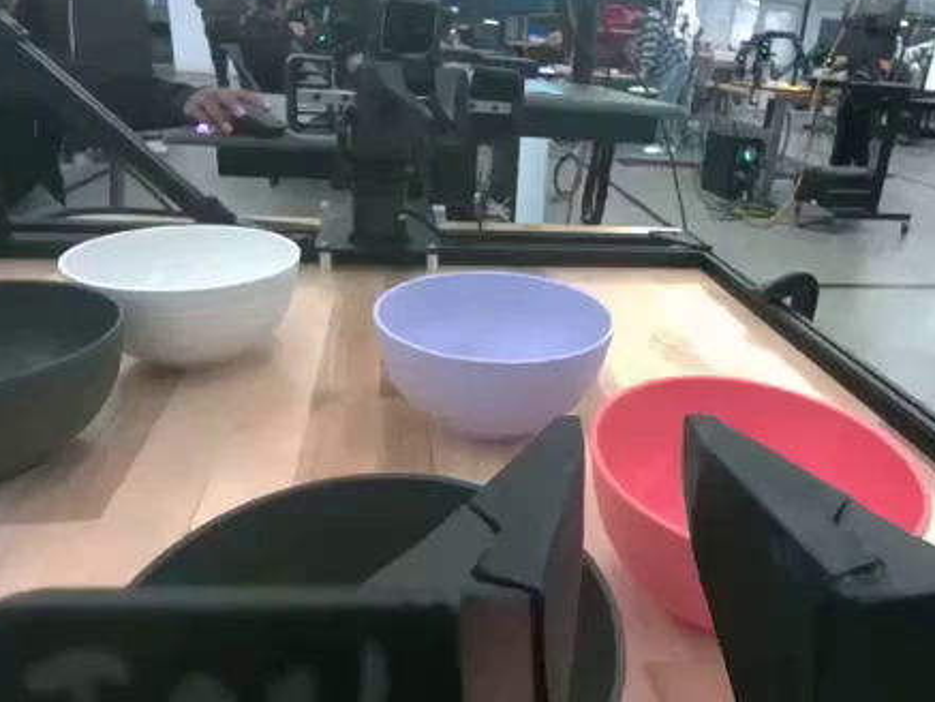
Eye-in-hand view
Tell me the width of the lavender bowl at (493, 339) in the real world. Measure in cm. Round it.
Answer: 13 centimetres
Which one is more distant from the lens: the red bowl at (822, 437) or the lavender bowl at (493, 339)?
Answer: the lavender bowl
